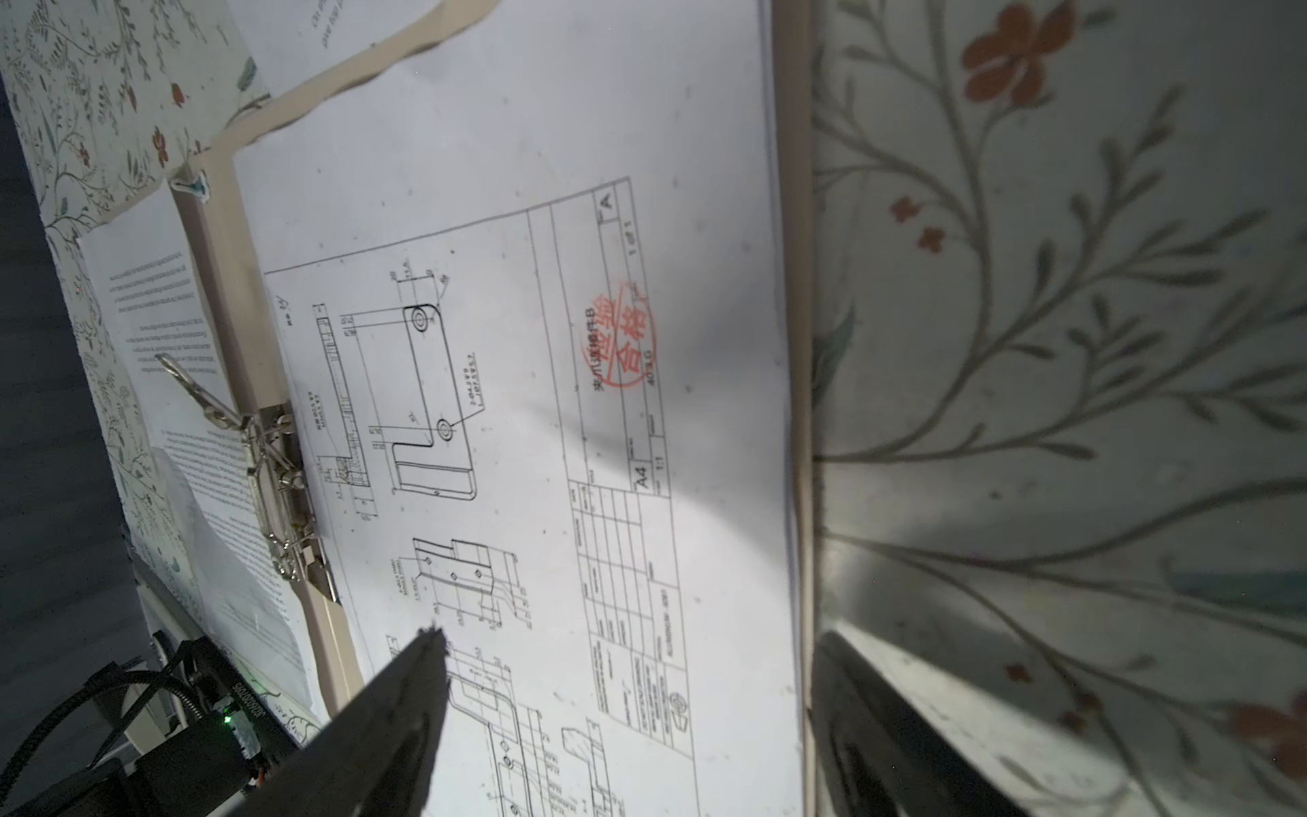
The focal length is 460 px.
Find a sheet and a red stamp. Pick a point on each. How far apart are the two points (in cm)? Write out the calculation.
Sheet: pixel (133, 250), depth ≈ 27.3 cm
Red stamp: pixel (619, 347), depth ≈ 11.2 cm
Gap in the image plane ≈ 30.2 cm
Depth gap = 27.3 - 11.2 = 16.1 cm
Total distance = √(gap in the image plane² + depth gap²) = √(30.2² + 16.1²) = 34.2 cm
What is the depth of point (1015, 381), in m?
0.078
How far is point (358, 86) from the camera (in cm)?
14.0
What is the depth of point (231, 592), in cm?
33.3
